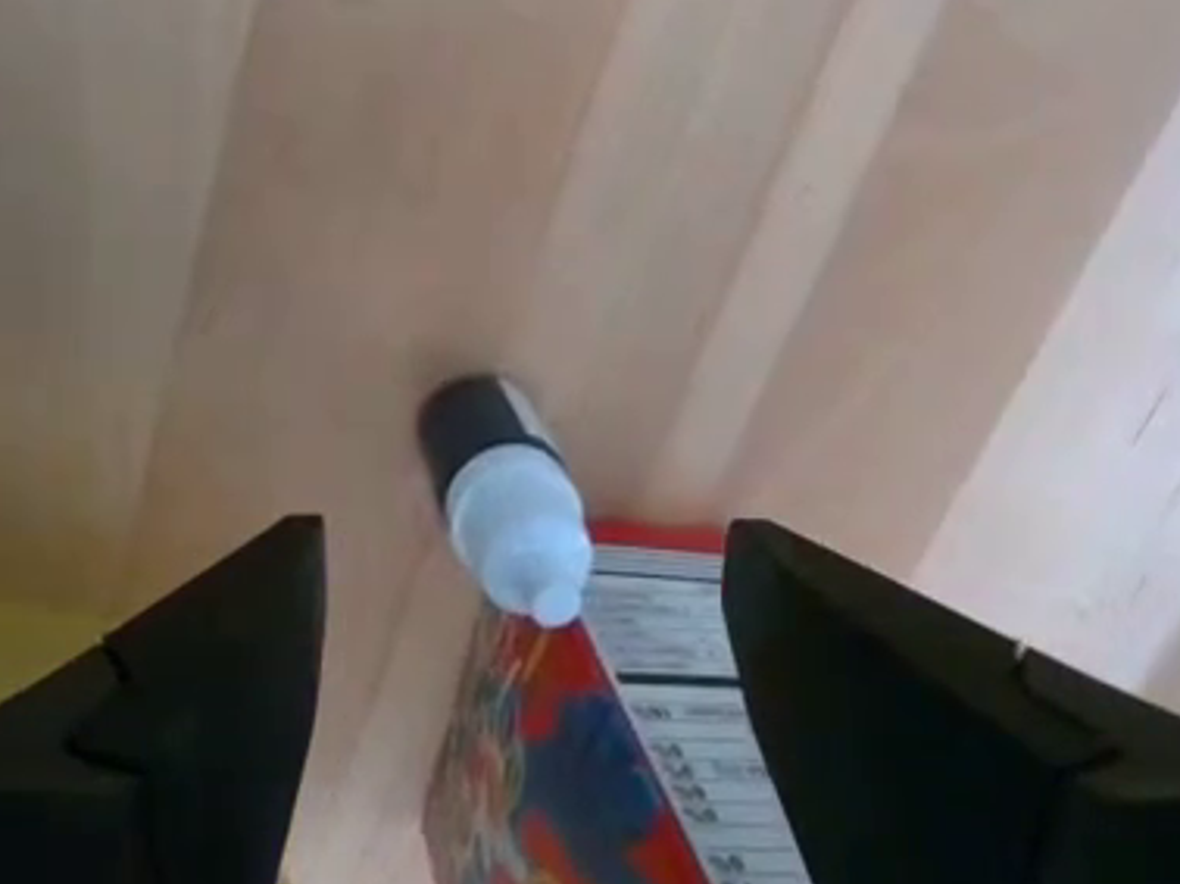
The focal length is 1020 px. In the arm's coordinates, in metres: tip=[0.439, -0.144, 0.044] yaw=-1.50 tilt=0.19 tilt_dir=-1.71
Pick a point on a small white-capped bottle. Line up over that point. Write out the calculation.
Small white-capped bottle: at (497, 479)
Where the gripper would land: (488, 464)
Gap right in the image ≈ 0.002 m
Gap up in the image ≈ -0.002 m
Image right, in the arm's axes = (cos(yaw), sin(yaw)) = (cos(-1.50), sin(-1.50)) = (0.071, -0.997)
Image up, in the arm's axes = (-sin(yaw), cos(yaw)) = (0.997, 0.071)
Move = gap right × image right + gap up × image up = 0.002 × (0.071, -0.997) + (-0.002) × (0.997, 0.071) = (-0.002, -0.002) m
Target = tip + move = (0.439, -0.144) + (-0.002, -0.002) = (0.437, -0.146) m
Length of the move = √((-0.002)² + (-0.002)²) = 0.003 m
Lined up to begin with (within 0.02 m)? 0.003 < 0.02, so yes
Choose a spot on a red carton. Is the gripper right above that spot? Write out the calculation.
Red carton: at (588, 751)
Where the gripper would land: (488, 464)
Gap right in the image ≈ 0.011 m
Gap up in the image ≈ -0.034 m
Image right, in the arm's axes = (cos(yaw), sin(yaw)) = (cos(-1.50), sin(-1.50)) = (0.071, -0.997)
Image up, in the arm's axes = (-sin(yaw), cos(yaw)) = (0.997, 0.071)
Move = gap right × image right + gap up × image up = 0.011 × (0.071, -0.997) + (-0.034) × (0.997, 0.071) = (-0.033, -0.013) m
Target = tip + move = (0.439, -0.144) + (-0.033, -0.013) = (0.406, -0.157) m
Length of the move = √((-0.033)² + (-0.013)²) = 0.035 m
Lined up (within 0.02 m)? 0.035 ≥ 0.02, so no
